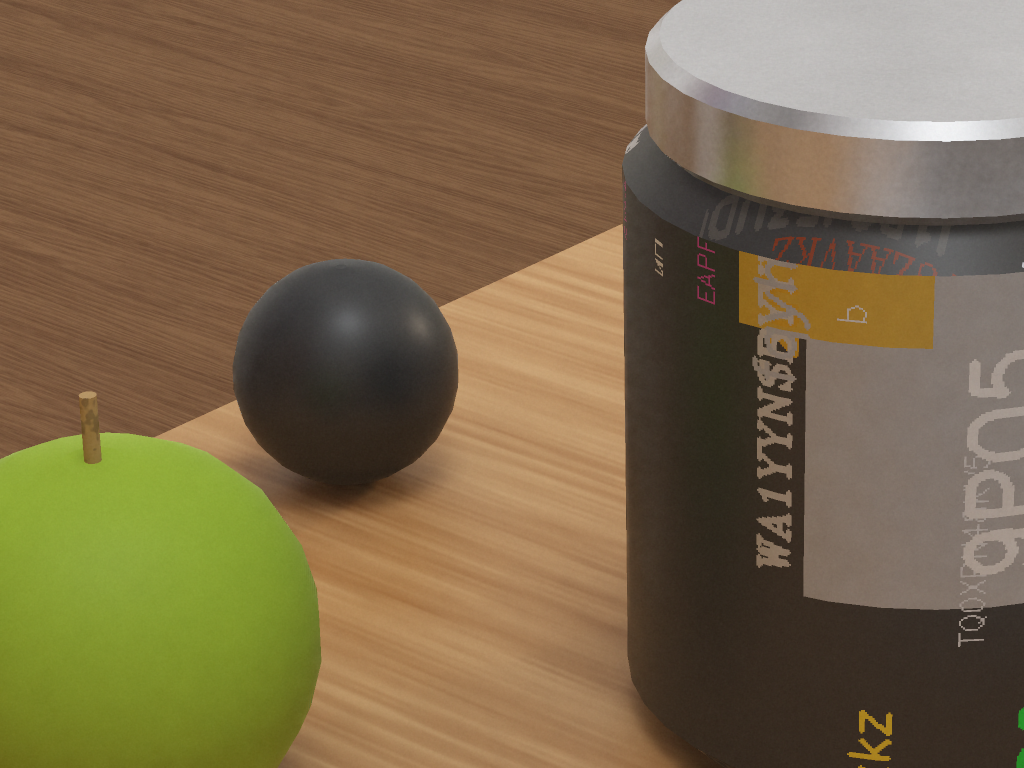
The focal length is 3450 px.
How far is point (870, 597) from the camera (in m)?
0.484
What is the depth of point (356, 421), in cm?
58.9
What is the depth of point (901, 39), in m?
0.492
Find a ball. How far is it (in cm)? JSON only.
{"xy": [345, 371], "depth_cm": 58.7}
